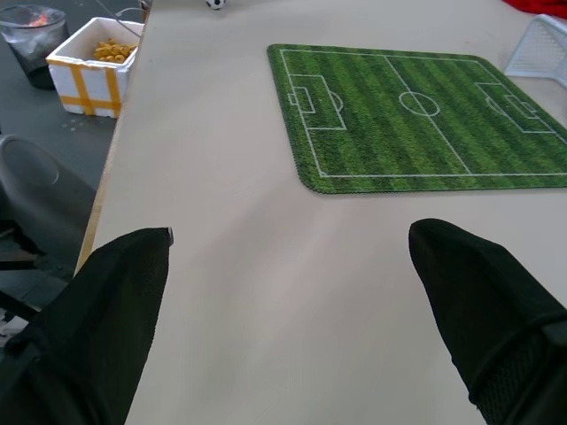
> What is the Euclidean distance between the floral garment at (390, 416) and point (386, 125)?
Not in this picture.
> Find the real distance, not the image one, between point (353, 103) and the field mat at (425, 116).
5.8 centimetres.
